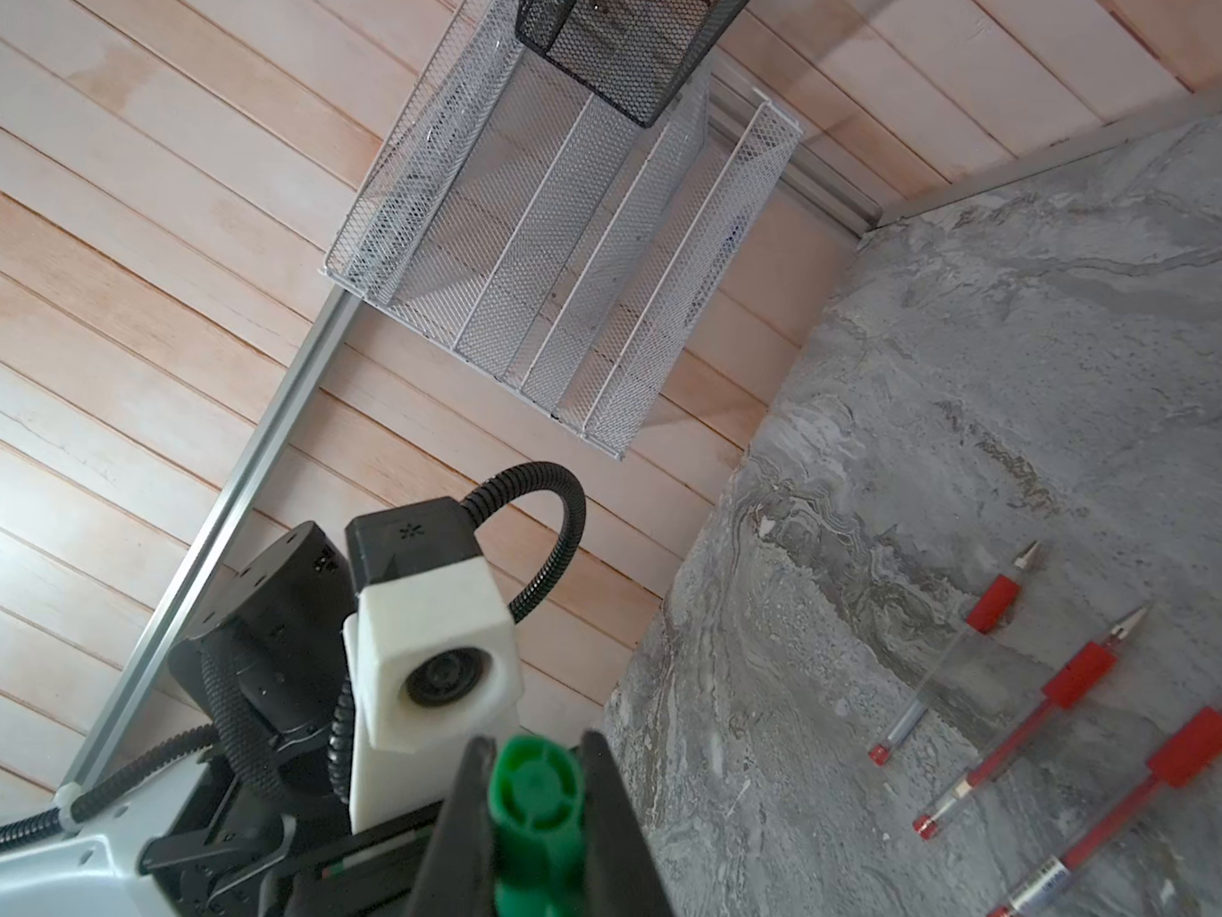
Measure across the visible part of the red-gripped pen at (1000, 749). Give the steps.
Actual size ≈ 13.7 cm
Endpoints: (915, 830), (1148, 610)
Size in pixels = sqrt((1148 - 915)^2 + (830 - 610)^2) = 320 px
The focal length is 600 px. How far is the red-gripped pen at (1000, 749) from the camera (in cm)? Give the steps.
Depth = focal length * actual size / size in pixels = 600 * 13.7 / 320 = 25.7 cm
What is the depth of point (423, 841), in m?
0.135
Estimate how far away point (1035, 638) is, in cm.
28.7
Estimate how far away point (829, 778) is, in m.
0.351
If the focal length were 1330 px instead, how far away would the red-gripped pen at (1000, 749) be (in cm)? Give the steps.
Depth = focal length * actual size / size in pixels = 1330 * 13.7 / 320 = 56.9 cm
